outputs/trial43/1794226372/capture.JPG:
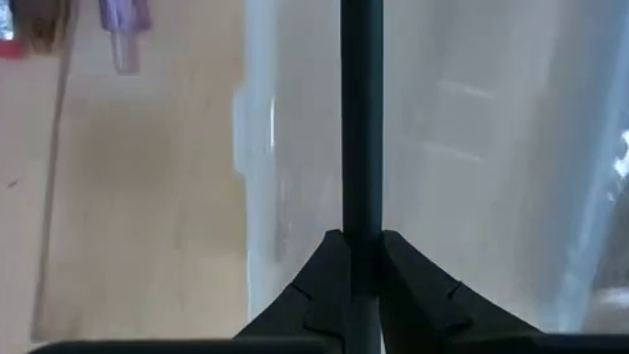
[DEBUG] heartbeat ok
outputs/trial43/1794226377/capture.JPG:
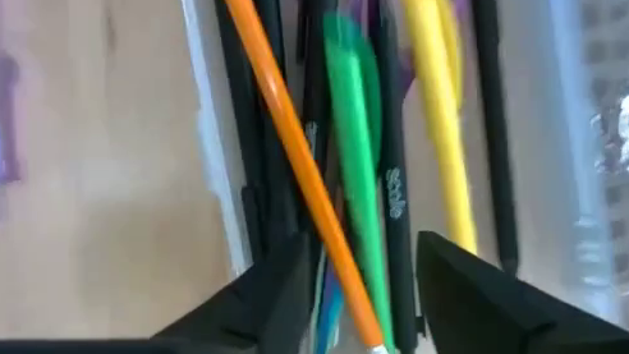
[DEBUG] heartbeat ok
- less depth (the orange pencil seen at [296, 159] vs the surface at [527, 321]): surface at [527, 321]
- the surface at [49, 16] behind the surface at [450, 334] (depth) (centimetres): 6.3
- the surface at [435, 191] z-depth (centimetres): 16.0
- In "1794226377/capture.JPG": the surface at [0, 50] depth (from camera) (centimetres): 14.3
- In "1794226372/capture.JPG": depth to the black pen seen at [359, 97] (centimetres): 9.3
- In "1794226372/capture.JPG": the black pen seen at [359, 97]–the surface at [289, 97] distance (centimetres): 6.1
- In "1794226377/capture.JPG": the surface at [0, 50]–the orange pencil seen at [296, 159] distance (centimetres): 10.6
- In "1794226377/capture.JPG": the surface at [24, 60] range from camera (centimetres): 14.5
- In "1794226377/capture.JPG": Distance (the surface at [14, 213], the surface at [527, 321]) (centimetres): 15.9
